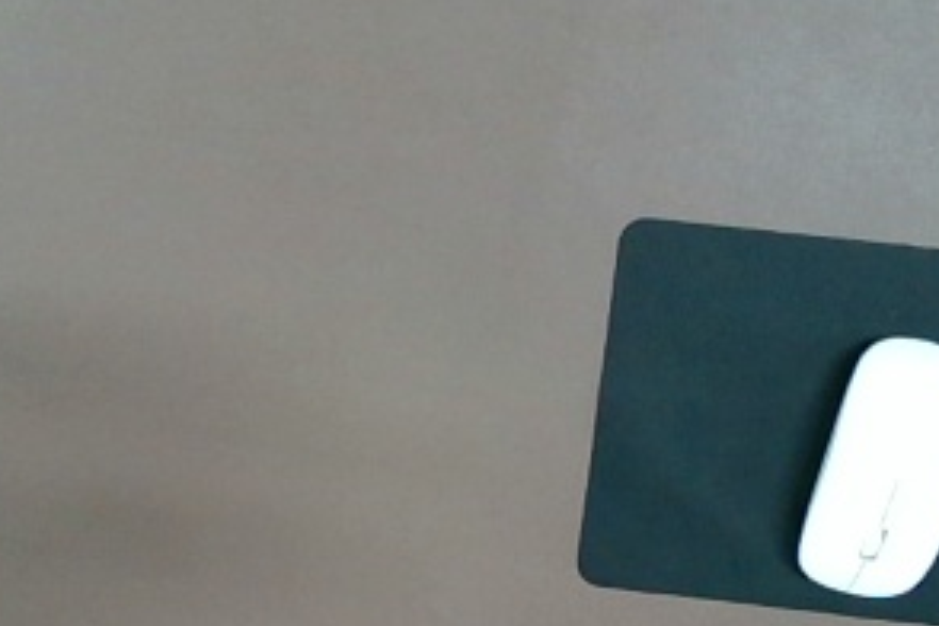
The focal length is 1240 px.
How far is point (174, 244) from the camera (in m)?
0.540
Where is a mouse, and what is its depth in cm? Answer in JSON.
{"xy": [911, 419], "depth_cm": 50.6}
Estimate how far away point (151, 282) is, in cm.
54.4
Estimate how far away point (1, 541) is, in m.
0.572
